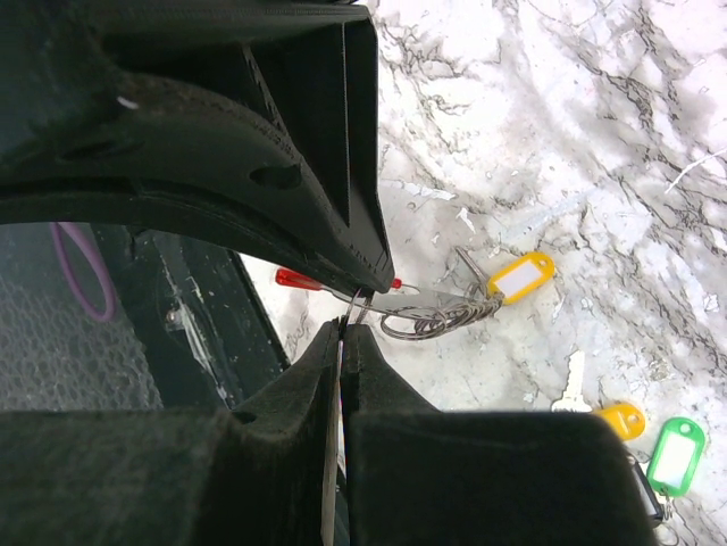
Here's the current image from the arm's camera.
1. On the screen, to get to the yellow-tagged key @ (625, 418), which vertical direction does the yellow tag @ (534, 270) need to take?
Down.
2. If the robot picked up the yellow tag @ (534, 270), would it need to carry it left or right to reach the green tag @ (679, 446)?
Right.
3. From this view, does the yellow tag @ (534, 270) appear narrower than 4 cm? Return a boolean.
True
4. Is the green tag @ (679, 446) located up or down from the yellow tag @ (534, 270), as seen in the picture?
Down.
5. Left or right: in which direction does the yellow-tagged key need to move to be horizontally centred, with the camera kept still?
Left.
